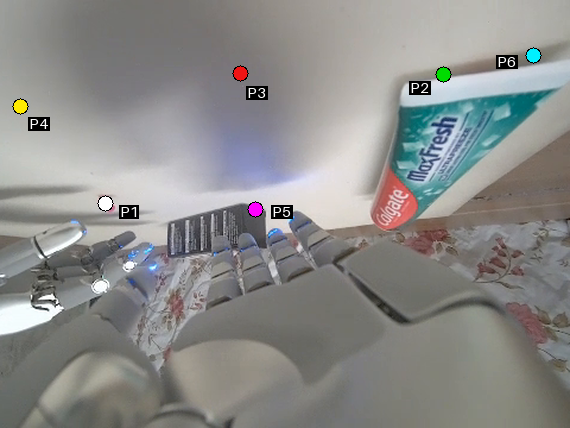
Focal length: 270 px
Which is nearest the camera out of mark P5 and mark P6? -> mark P6
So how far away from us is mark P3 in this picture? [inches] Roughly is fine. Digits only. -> 4
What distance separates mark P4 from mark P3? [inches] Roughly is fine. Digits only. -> 4
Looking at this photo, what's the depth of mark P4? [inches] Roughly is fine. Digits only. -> 4
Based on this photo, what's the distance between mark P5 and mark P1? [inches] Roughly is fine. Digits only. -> 6
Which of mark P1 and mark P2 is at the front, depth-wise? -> mark P2
